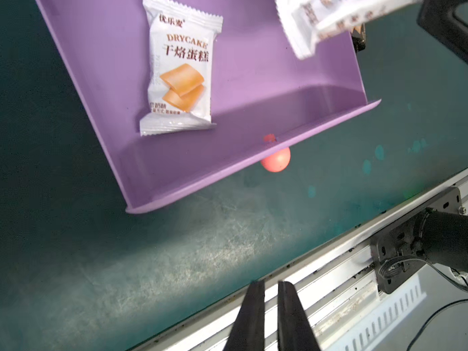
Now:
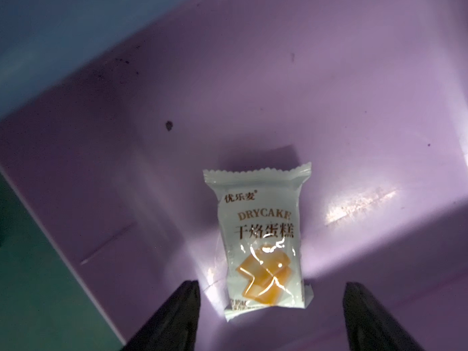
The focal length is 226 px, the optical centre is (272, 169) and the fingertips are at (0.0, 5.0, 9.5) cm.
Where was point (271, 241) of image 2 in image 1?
[190, 62]
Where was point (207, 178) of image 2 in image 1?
out of view
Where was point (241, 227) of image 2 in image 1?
[168, 46]
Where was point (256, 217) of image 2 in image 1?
[181, 41]
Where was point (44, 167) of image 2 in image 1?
out of view
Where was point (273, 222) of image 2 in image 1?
[194, 49]
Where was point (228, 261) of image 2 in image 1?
[153, 69]
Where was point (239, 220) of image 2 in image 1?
[167, 40]
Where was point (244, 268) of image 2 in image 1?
[166, 78]
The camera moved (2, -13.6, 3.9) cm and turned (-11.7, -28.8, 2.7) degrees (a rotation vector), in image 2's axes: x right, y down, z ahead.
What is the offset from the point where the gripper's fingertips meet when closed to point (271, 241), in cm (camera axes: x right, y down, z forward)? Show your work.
Same point in image 1: (190, 62)
Lens distortion: small
Corrected for the turn = (190, 62) rotated by (11.7, 28.8, -2.7) degrees = (299, 9)
Shift in y = 9 - 241 = -232 px
Pixels from centre = 9 - 169 = -160 px
Depth = (focal length * move down - pixels from centre * move ahead) / shift = (226 * (-13.6) - (-160) * 3.9) / (-232) = (-3073.6 - (-624)) / (-232) = -2449.6 / (-232) = 10.6 cm
Right of the camera ~ -0.1 cm
Down from the camera ~ 3.2 cm
From the fingertips = (right, down, depth) - fingertips = (-0.1, 3.2, 10.6) - (0.0, 5.0, 9.5) = (-0.1, -1.8, 1.1) cm
Between the fingers? no
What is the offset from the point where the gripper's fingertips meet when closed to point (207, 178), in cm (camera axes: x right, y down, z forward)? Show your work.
Same point in image 1: out of view, so can't triangulate
Estimated depth ~ 11.2 cm
Right of the camera = (x - centre x) * depth / focal length = (207 - 272) * 11.2 / 226 = -3.2 cm
Down from the camera = (y - centre y) * depth / focal length = (178 - 169) * 11.2 / 226 = 0.4 cm
From the fingertips = (right, down, depth) - fingertips = (-3.2, 0.4, 11.2) - (0.0, 5.0, 9.5) = (-3.2, -4.6, 1.7) cm
Between the fingers? no
